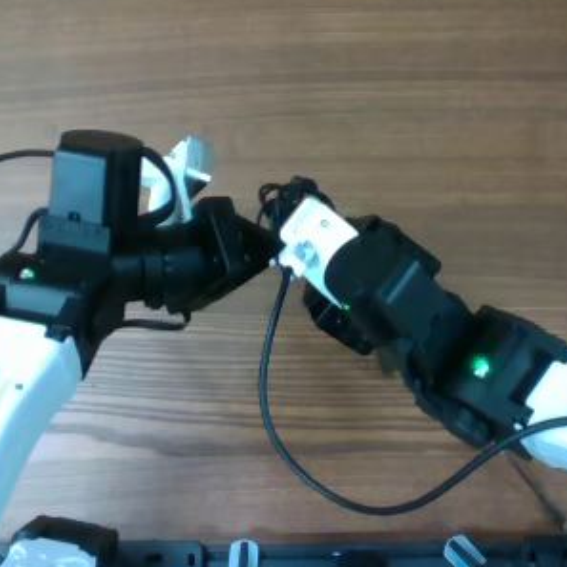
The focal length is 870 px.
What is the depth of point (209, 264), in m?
0.673
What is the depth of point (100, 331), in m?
0.561
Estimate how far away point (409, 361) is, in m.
0.600
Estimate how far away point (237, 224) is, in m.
0.715
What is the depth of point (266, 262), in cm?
73.0
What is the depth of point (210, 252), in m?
0.669
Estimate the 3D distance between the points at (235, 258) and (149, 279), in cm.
6.6
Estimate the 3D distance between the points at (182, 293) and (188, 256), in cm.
3.2
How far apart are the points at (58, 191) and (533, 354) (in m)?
0.328
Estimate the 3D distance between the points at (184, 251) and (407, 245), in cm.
17.5
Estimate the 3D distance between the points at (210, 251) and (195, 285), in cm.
3.1
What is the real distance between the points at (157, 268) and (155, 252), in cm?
1.1
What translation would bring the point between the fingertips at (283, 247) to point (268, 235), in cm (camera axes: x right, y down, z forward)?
-1.2, -1.0, -1.5
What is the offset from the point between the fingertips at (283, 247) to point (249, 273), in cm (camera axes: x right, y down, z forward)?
-2.5, 2.2, -5.9
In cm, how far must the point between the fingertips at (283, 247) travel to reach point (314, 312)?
7.7
